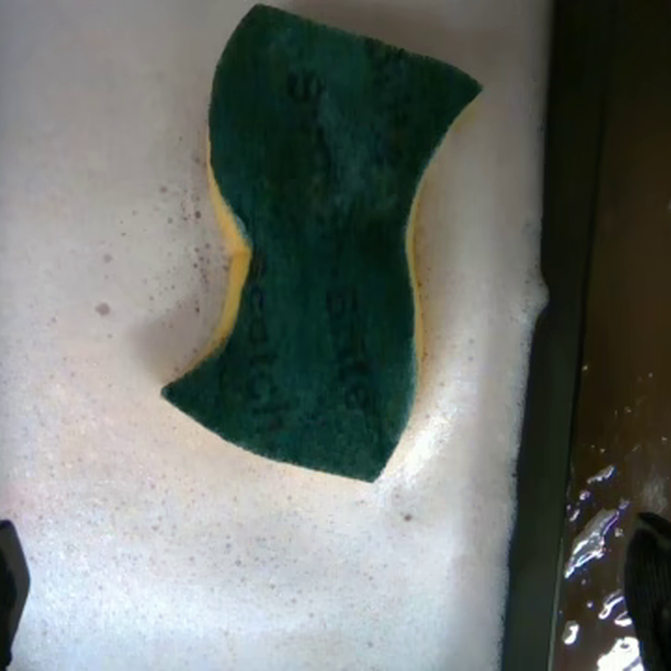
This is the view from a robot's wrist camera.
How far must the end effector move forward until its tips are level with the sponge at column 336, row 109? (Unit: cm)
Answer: Approximately 9.9 cm
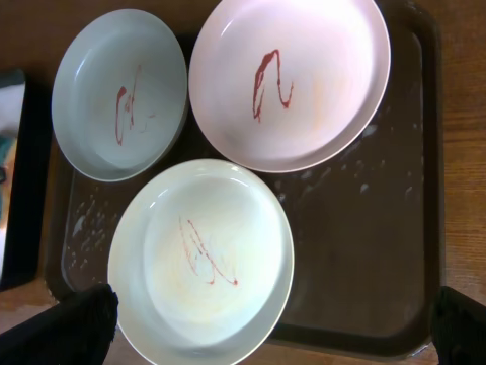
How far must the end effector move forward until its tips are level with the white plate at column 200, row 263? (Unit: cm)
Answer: Approximately 18.3 cm
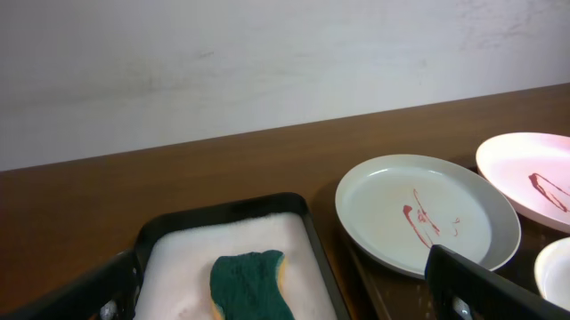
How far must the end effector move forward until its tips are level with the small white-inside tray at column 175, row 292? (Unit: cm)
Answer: Approximately 11.7 cm
